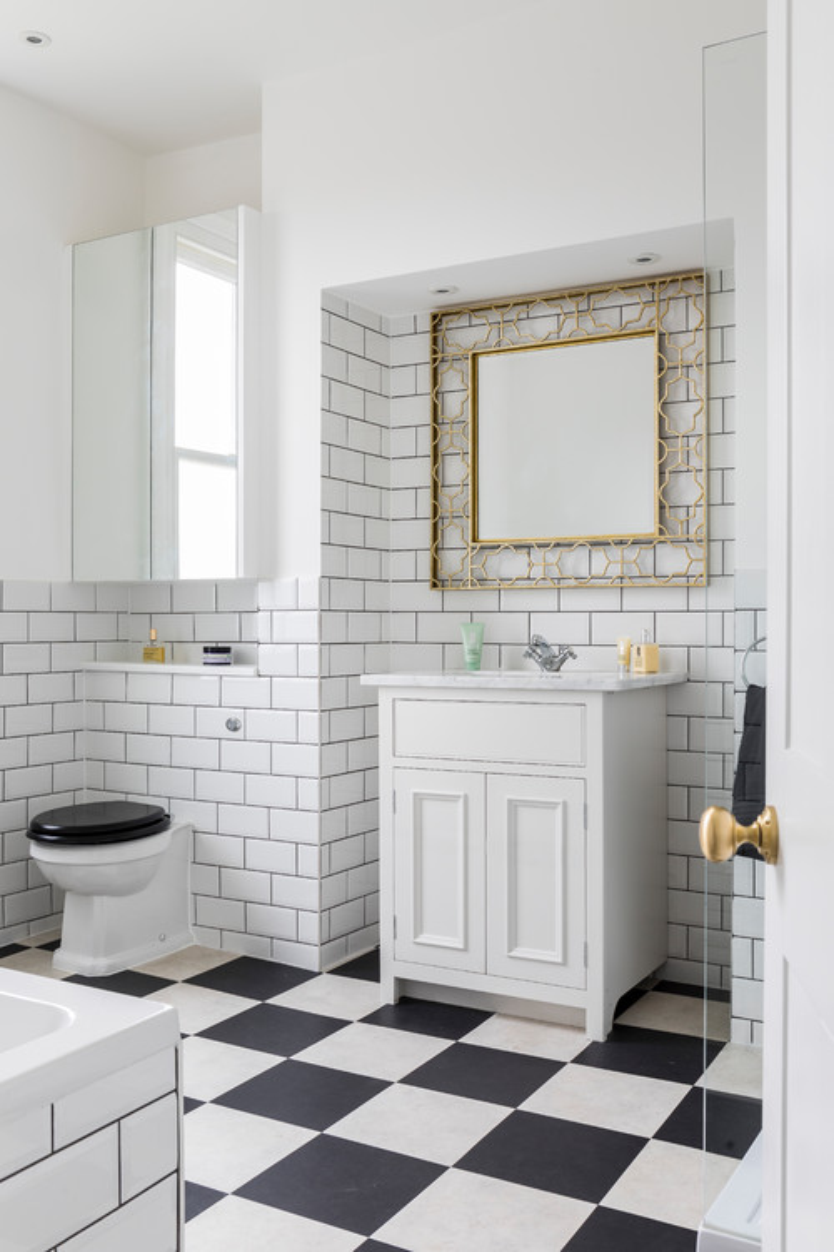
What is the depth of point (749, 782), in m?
1.580
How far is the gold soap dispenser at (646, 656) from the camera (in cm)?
349.6
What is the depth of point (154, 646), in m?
4.219
